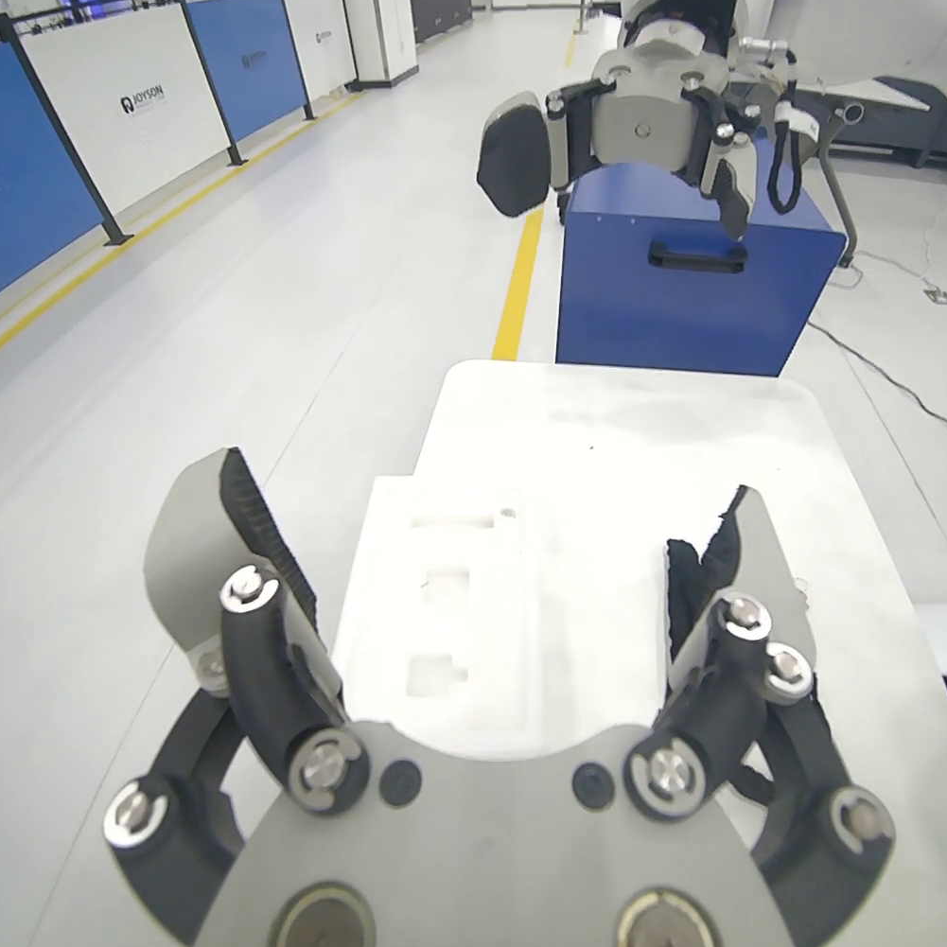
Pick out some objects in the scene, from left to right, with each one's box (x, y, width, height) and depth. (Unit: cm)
white barrier panel: [24, 6, 204, 207]; 254.7 cm
blue metal box: [555, 139, 290, 237]; 71.2 cm

